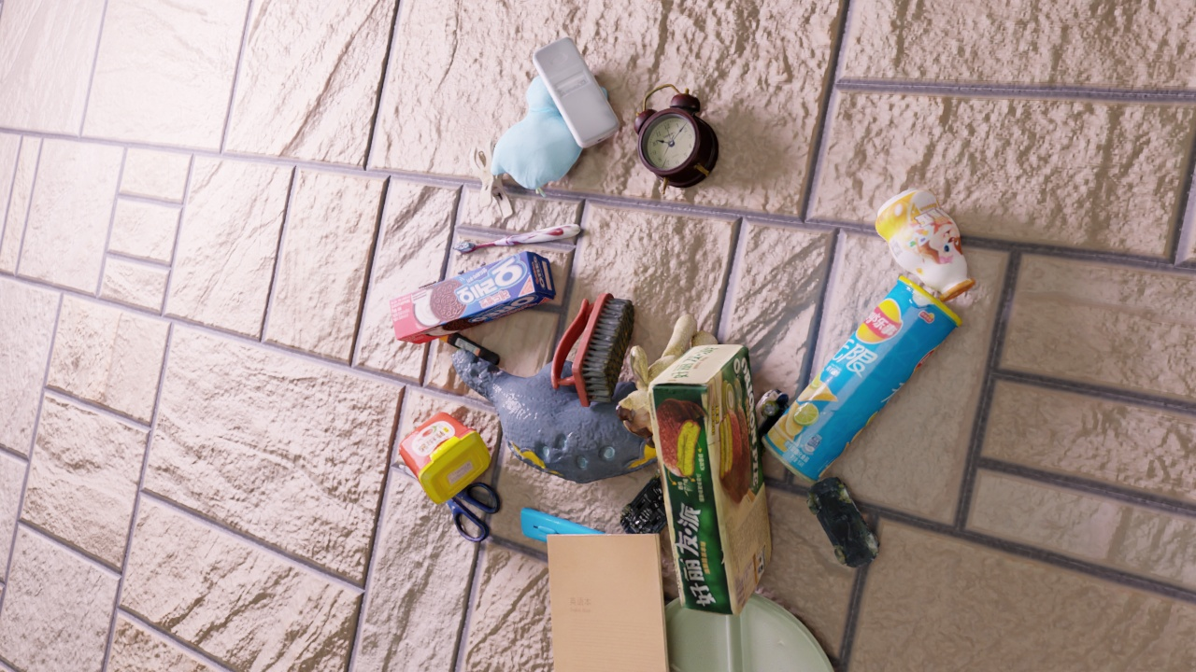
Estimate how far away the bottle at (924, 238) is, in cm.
82.0
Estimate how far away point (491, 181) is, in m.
1.071
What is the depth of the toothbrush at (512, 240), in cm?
107.7
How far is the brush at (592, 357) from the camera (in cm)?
95.6
